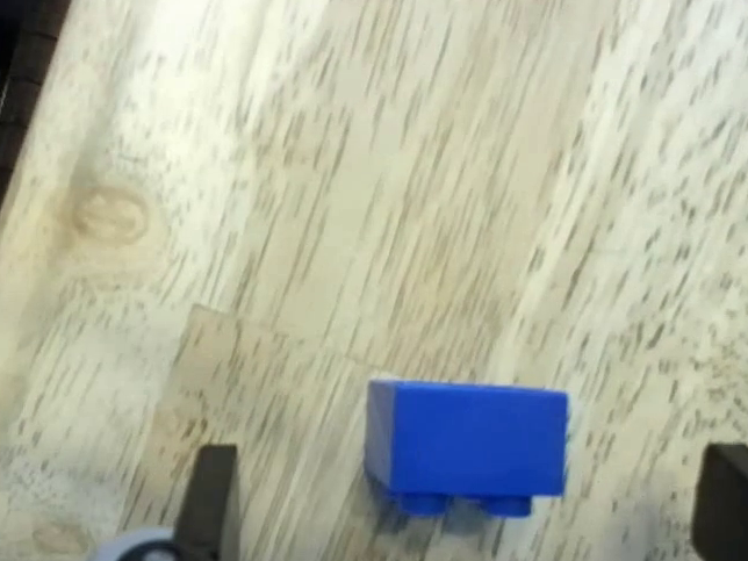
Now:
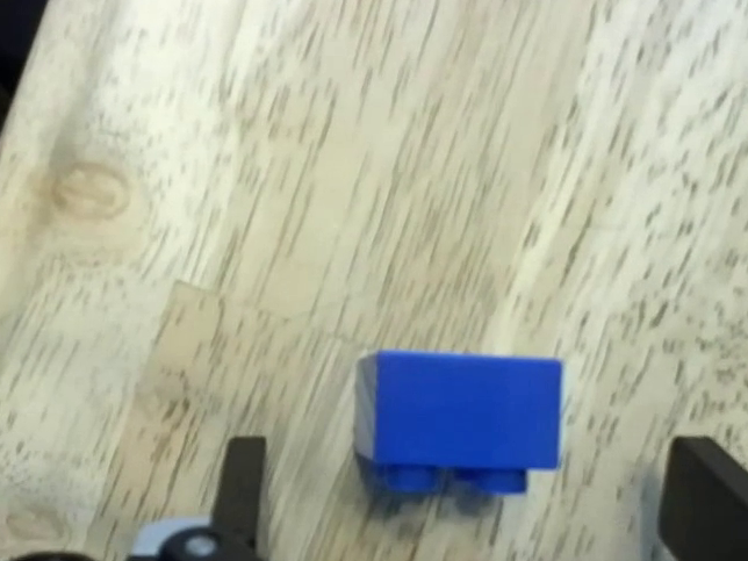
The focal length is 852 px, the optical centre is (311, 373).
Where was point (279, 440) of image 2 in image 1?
[293, 457]
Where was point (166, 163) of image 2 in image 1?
[184, 188]
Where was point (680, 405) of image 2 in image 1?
[673, 423]
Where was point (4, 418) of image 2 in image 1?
[29, 437]
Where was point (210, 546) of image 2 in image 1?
on the gripper
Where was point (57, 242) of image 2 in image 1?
[78, 266]
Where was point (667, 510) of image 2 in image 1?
moved
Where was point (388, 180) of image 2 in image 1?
[399, 206]
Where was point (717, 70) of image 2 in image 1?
[716, 98]
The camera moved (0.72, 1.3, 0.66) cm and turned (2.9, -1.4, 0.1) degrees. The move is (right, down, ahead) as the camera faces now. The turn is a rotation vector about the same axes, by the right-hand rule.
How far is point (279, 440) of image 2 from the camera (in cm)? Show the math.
Match in image 1: (293, 457)
Lens distortion: small
Corrected for the turn = (293, 457) rotated by (-2.9, 1.4, -0.1) degrees = (314, 501)
Parallax in y = 501 − 440 = 61 px
Pixels from centre = 501 − 373 = 128 px
Depth = (focal length × move down − pixels from centre × move ahead) ÷ parallax = (852 × 1.3 − 128 × 0.66) ÷ 61 = (1107.6 − 84.48) ÷ 61 = 1023.12 ÷ 61 = 16.8 cm
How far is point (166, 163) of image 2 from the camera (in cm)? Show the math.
Match in image 1: (184, 188)
Lens distortion: small
Corrected for the turn = (184, 188) rotated by (-2.9, 1.4, -0.1) degrees = (206, 233)
Parallax in y = 233 − 163 = 70 px
Pixels from centre = 233 − 373 = -140 px
Depth = (focal length × move down − pixels from centre × move ahead) ÷ parallax = (852 × 1.3 − (-140) × 0.66) ÷ 70 = (1107.6 − (-92.4)) ÷ 70 = 1200 ÷ 70 = 17.1 cm
